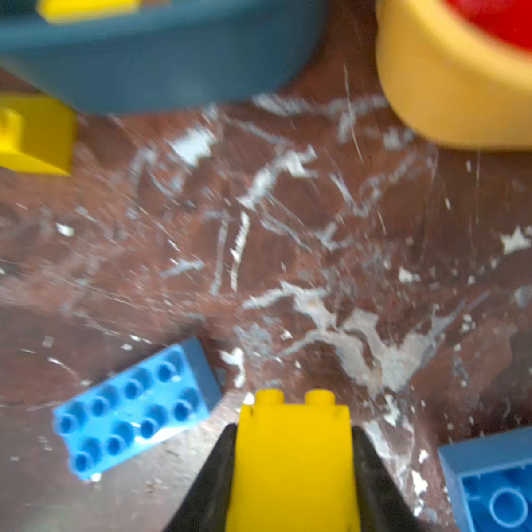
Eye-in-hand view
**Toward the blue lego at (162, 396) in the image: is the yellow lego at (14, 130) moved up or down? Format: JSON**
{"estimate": "down"}

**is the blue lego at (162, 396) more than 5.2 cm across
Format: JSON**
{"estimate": false}

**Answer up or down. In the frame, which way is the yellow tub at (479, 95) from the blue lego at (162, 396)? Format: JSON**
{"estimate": "up"}

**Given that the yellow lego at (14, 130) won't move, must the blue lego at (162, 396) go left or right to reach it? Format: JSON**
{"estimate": "left"}

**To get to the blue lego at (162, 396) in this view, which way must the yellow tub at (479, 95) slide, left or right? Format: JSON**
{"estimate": "left"}

